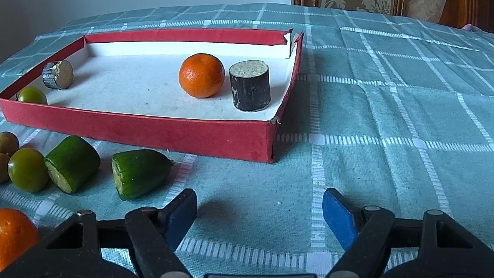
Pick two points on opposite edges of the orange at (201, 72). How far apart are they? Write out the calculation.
Actual span ≈ 4.2 cm
Endpoints: (201, 53), (201, 97)
Apparent span = 97 − 53 = 44 px
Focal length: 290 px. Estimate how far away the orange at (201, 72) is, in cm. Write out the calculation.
Distance = focal length × actual span / apparent span = 290 × 4.2 / 44 = 27.7 cm
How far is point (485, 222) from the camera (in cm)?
14.3
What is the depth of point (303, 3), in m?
0.808
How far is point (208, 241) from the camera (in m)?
0.146
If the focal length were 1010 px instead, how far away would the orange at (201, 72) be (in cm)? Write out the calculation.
Distance = focal length × actual span / apparent span = 1010 × 4.2 / 44 = 96.4 cm
